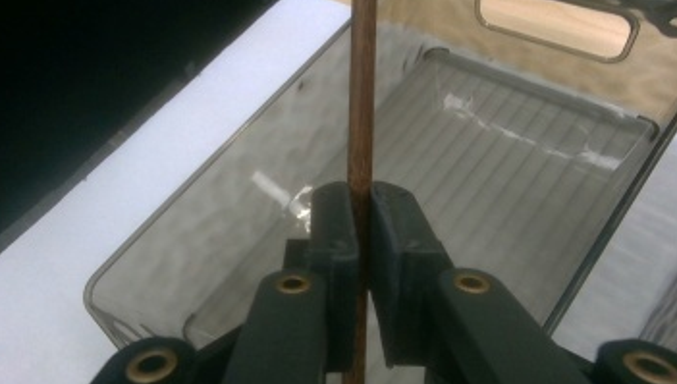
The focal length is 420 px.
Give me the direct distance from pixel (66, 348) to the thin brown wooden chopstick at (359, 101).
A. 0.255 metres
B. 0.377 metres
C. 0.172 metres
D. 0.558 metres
A. 0.255 metres

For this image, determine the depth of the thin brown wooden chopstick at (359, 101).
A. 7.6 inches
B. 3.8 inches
B. 3.8 inches

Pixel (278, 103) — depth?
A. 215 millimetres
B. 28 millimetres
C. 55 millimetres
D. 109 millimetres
A. 215 millimetres

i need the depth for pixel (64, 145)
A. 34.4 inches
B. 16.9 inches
A. 34.4 inches

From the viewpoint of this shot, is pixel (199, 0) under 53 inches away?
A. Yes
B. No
A. Yes

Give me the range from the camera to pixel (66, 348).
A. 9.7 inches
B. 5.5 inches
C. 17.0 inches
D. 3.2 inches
A. 9.7 inches

